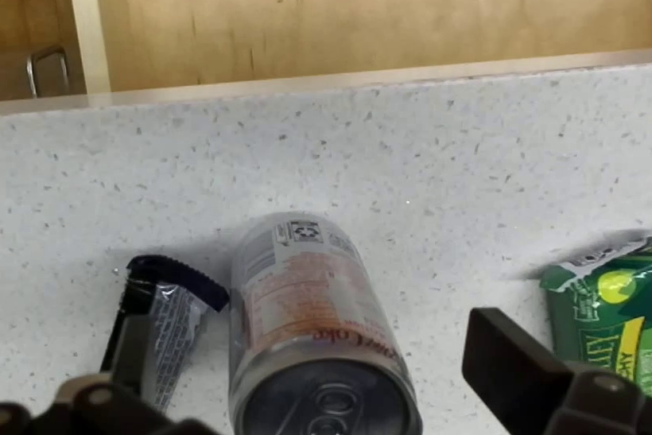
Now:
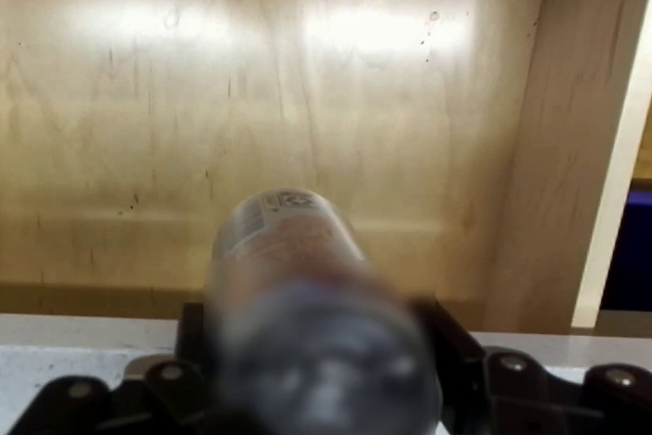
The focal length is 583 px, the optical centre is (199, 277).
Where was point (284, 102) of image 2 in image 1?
out of view
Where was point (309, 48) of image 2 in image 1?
out of view
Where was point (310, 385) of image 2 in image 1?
moved
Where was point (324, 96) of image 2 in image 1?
out of view
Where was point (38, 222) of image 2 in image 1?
[192, 18]
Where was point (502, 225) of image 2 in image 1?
out of view
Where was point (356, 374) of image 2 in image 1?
moved
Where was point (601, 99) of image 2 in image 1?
out of view
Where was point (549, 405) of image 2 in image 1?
on the gripper
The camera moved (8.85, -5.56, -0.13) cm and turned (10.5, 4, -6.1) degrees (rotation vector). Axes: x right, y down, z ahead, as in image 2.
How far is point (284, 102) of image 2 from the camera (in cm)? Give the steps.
Same point in image 1: out of view, so can't triangulate
Estimated depth ≈ 35.8 cm
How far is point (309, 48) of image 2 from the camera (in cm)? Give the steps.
Same point in image 1: out of view, so can't triangulate
Estimated depth ≈ 34.9 cm
